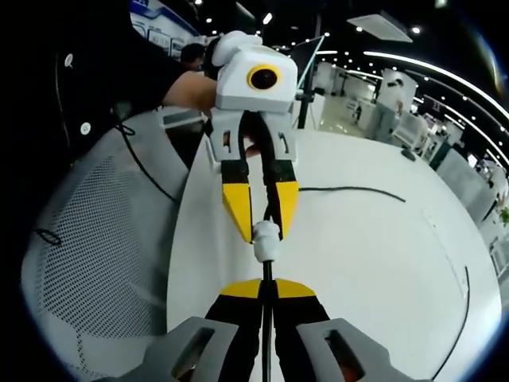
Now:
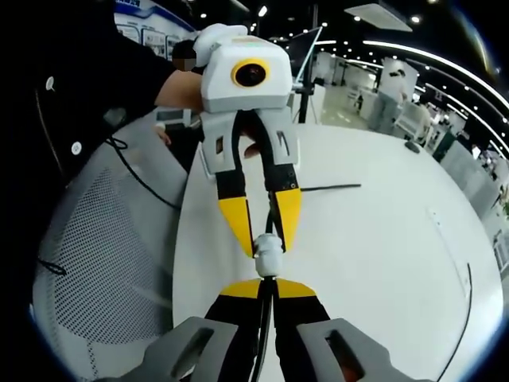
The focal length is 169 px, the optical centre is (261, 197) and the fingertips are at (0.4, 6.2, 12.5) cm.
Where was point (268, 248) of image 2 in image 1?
[266, 233]
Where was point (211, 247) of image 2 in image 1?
[209, 245]
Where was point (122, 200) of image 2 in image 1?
[124, 187]
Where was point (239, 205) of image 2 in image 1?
[242, 191]
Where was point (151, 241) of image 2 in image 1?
[149, 235]
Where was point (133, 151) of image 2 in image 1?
[138, 143]
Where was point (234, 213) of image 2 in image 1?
[236, 198]
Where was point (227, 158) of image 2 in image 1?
[232, 149]
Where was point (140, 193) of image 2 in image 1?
[142, 183]
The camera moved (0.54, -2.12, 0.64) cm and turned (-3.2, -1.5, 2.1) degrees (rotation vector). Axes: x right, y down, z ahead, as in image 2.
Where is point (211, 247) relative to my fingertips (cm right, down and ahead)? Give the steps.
Same point in image 1: (209, 245)
Lens distortion: too large to triangulate
Depth by eye ~ 22.7 cm
Right of the camera ~ -7.0 cm
Down from the camera ~ 7.3 cm
From the fingertips = (right, down, depth) - fingertips = (-7.0, 7.3, 22.7) - (0.4, 6.2, 12.5) = (-7.4, 1.1, 10.2) cm
Between the fingers? no
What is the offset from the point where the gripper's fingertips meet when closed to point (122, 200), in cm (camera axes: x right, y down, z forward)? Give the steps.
Same point in image 1: (124, 187)
Lens distortion: too large to triangulate
Depth by eye ~ 17.5 cm
Right of the camera ~ -19.3 cm
Down from the camera ~ 0.4 cm
From the fingertips = (right, down, depth) - fingertips = (-19.3, 0.4, 17.5) - (0.4, 6.2, 12.5) = (-19.7, -5.8, 5.0) cm
Between the fingers? no
